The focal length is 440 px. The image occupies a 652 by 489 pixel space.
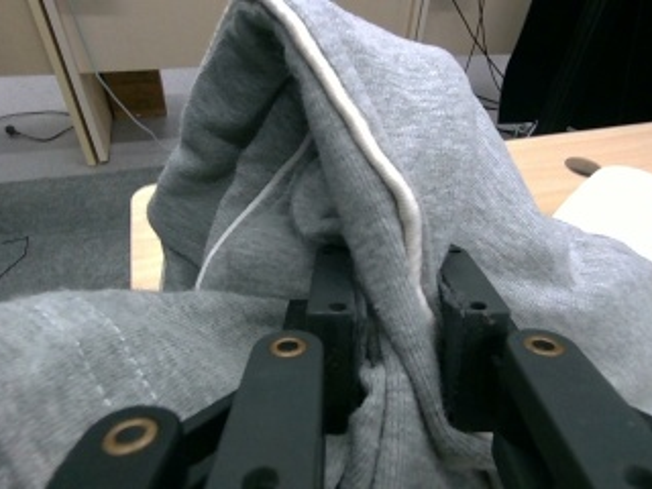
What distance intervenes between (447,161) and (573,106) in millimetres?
1652

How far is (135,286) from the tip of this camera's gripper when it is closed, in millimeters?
324

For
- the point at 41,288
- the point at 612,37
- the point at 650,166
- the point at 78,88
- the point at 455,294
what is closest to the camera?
the point at 455,294

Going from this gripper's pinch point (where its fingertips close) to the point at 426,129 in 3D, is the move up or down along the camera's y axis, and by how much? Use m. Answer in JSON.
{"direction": "up", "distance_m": 0.031}

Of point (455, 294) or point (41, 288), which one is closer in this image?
point (455, 294)

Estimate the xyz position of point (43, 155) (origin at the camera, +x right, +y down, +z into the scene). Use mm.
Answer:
(-1029, -324, 1672)

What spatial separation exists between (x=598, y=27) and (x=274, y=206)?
5.168 feet

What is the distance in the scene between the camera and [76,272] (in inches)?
49.20

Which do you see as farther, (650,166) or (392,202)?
(650,166)

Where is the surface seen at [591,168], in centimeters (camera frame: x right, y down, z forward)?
(35.3, -10.2, 56.4)

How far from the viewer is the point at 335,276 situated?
0.09 meters

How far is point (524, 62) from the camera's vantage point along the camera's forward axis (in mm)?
1587

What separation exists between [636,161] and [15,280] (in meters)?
1.42

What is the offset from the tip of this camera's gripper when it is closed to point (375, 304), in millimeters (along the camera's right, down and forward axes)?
(-7, 4, -29)

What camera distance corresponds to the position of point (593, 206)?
0.39 meters

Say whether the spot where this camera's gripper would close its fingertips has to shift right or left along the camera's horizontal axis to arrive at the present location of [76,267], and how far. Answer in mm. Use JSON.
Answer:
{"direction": "left", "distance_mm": 706}

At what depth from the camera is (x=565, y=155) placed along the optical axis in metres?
0.58

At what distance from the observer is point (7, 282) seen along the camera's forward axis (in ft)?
3.98

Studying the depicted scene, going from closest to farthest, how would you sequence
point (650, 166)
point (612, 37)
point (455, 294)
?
point (455, 294) → point (650, 166) → point (612, 37)

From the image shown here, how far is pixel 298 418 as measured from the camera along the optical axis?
0.06 metres

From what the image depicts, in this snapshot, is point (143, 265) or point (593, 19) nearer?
point (143, 265)

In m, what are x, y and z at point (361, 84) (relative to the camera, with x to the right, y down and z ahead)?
(0.007, -0.031, 0.084)

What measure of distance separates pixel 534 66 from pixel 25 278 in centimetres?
175.0

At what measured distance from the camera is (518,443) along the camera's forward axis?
0.211 feet

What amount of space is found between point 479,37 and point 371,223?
2.00m

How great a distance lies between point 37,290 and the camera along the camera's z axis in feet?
3.93

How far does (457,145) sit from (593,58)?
1609 millimetres
